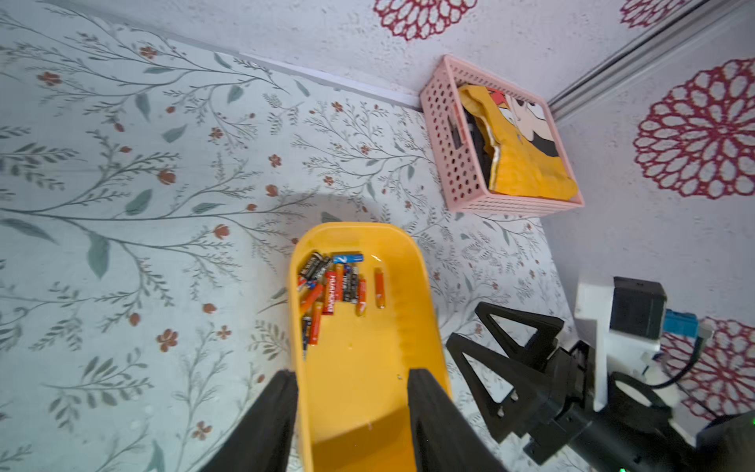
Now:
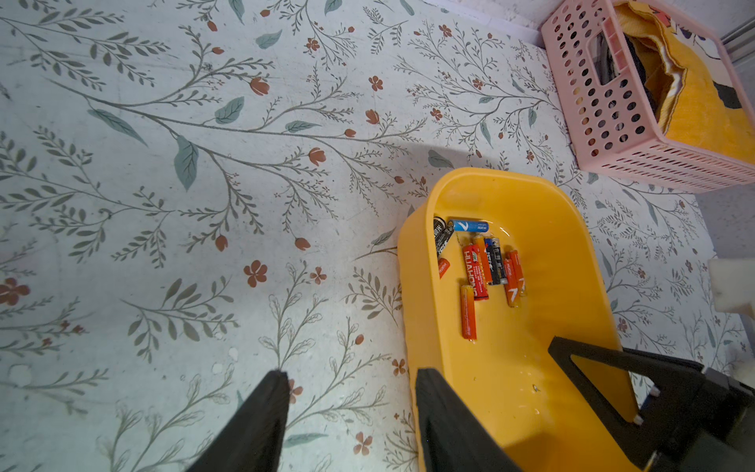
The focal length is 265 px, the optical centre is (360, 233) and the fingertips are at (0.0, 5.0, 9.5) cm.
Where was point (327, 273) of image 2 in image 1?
[232, 329]
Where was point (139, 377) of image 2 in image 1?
[61, 446]
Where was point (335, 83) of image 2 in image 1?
[238, 165]
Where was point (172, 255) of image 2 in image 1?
[88, 337]
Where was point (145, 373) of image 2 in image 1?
[67, 442]
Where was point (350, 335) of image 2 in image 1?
[253, 376]
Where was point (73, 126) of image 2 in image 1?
out of view
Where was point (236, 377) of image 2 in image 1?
[151, 428]
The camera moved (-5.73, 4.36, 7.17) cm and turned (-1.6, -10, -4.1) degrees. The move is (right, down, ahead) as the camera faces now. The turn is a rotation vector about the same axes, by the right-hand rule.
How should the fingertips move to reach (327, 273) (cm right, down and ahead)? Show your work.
Match in image 1: (232, 329)
Lens distortion: small
Corrected for the turn = (232, 329) rotated by (1.6, 10, 4.1) degrees = (280, 308)
Disparity in x = 280 - 327 = -47 px
Pixels from centre = 280 - 360 = -80 px
Depth = (focal length · move right - pixels from centre · move ahead) / disparity = (265 · (-5.73) - (-80) · 7.17) / (-47) = (-1518.45 - (-573.6)) / (-47) = -944.85 / (-47) = 20.1 cm
Right of the camera ≈ -2.4 cm
Down from the camera ≈ 2.9 cm
From the fingertips = (right, down, depth) - fingertips = (-2.4, 2.9, 20.1) - (0.0, 5.0, 9.5) = (-2.4, -2.1, 10.6) cm
Between the fingers? no
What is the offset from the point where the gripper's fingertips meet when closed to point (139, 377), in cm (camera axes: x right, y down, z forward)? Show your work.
Match in image 1: (61, 446)
Lens distortion: small
Corrected for the turn = (61, 446) rotated by (1.6, 10, 4.1) degrees = (143, 386)
Disparity in y = 386 - 377 = 9 px, too small to triangulate
Depth by eye ≈ 15.5 cm
Right of the camera ≈ -12.9 cm
Down from the camera ≈ 8.0 cm
From the fingertips = (right, down, depth) - fingertips = (-12.9, 8.0, 15.5) - (0.0, 5.0, 9.5) = (-12.9, 3.0, 6.0) cm
Between the fingers? no
